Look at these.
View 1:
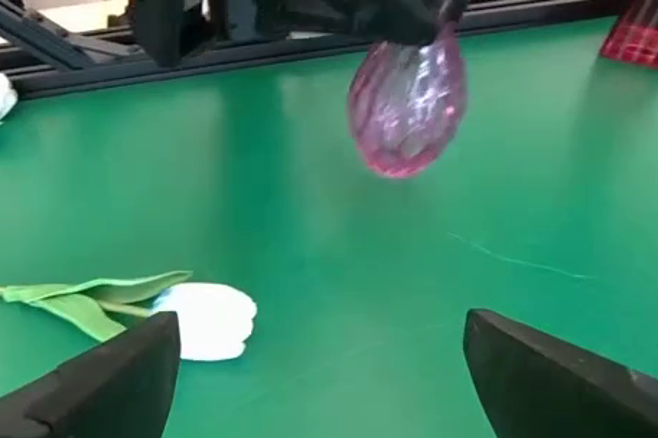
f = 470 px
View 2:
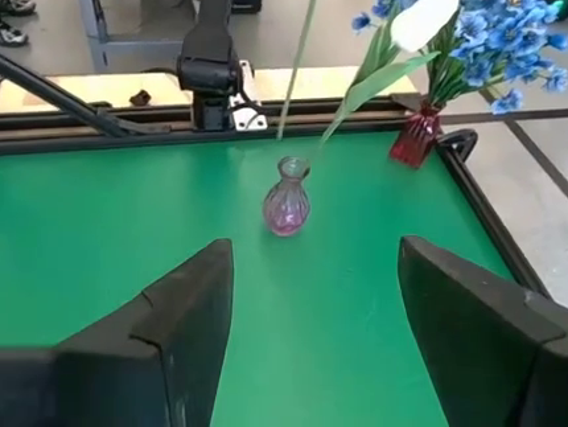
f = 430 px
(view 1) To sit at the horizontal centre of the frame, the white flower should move right.
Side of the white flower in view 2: right.
